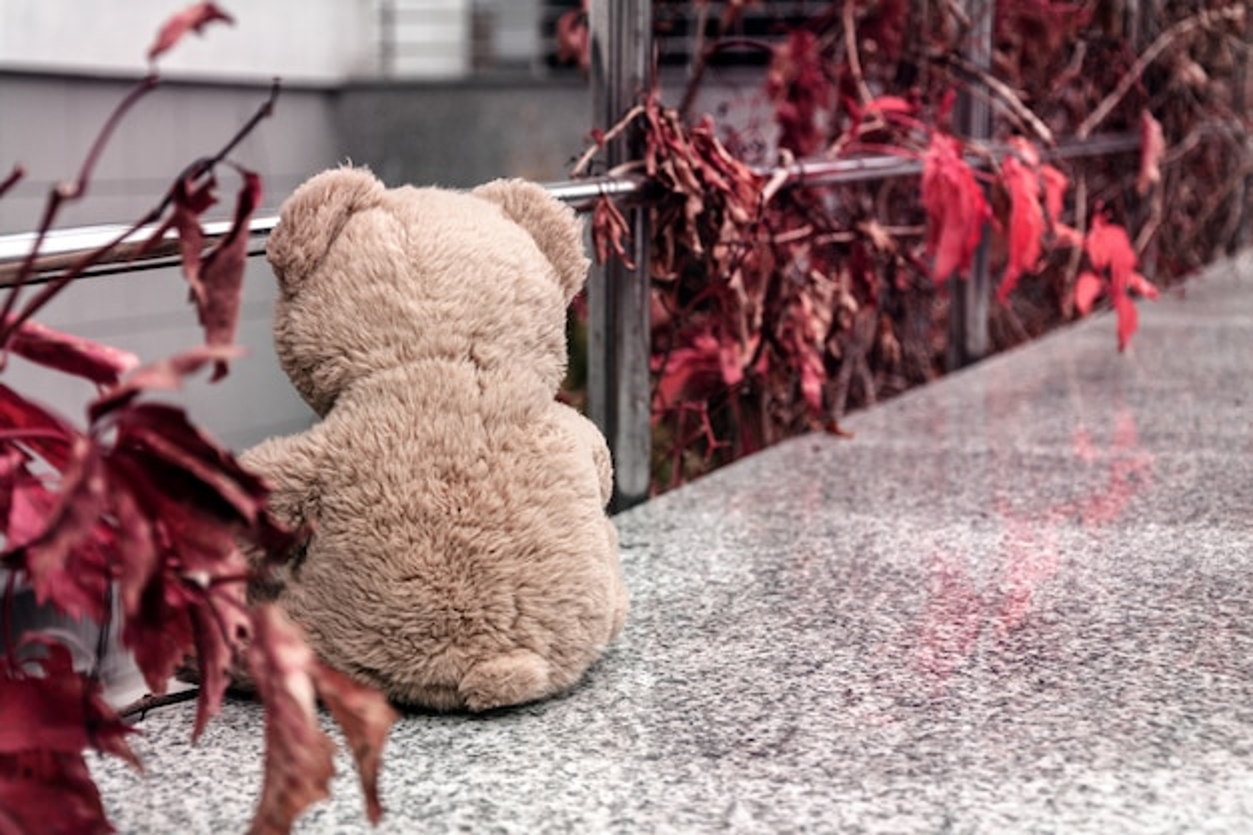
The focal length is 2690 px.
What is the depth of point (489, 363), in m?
1.52
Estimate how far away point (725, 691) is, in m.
1.54
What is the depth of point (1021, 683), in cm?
155.8
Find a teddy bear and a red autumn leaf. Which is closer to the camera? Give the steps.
Teddy bear: pixel (437, 443), depth ≈ 148.9 cm
Red autumn leaf: pixel (227, 273), depth ≈ 118.1 cm
Comparison: 118.1 < 148.9
Answer: red autumn leaf
